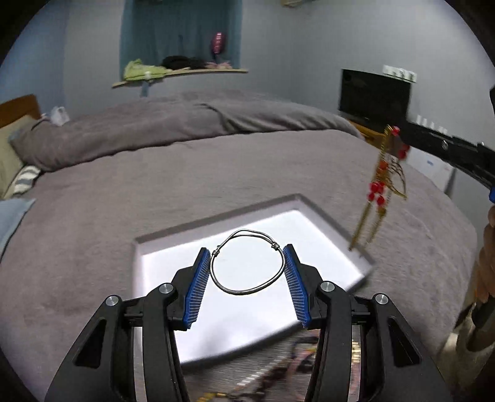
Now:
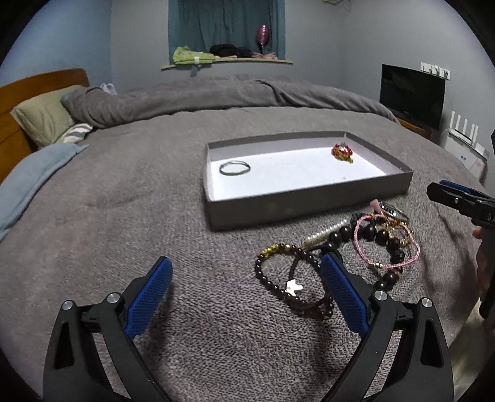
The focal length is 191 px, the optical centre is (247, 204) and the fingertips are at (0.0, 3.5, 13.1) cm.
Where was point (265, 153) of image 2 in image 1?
[202, 238]
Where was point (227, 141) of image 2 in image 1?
[158, 232]
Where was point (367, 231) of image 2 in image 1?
[302, 367]
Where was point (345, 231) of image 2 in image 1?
[278, 372]
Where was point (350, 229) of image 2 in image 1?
[285, 369]
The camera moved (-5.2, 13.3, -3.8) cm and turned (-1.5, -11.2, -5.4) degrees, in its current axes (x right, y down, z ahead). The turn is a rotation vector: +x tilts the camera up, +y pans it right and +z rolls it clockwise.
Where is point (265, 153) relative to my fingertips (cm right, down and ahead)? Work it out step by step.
Match in image 1: (202, 238)
Lens distortion: small
With the camera's turn undone = (202, 238) rotated by (1.5, 11.2, 5.4) degrees = (238, 229)
Shift in y = 229 - 153 = 76 px
Pixels from centre = 229 - 204 = 25 px
Depth = (focal length * move down - pixels from centre * move ahead) / shift = (191 * 13.3 - 25 * (-3.8)) / 76 = (2540.3 - (-95)) / 76 = 2635.3 / 76 = 34.7 cm
Right of the camera ≈ 3.3 cm
Down from the camera ≈ -9.6 cm
Offset = (right, down, depth) - fingertips = (3.3, -9.6, 34.7) - (0.0, 3.5, 13.1) = (3.3, -13.1, 21.6) cm
Between the fingers? no
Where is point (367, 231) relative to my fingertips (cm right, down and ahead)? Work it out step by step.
Match in image 1: (302, 367)
Lens distortion: too large to triangulate
Estimated depth ≈ 15.8 cm
Right of the camera ≈ 11.6 cm
Down from the camera ≈ 2.6 cm
Offset = (right, down, depth) - fingertips = (11.6, 2.6, 15.8) - (0.0, 3.5, 13.1) = (11.6, -0.9, 2.7) cm
Between the fingers? no
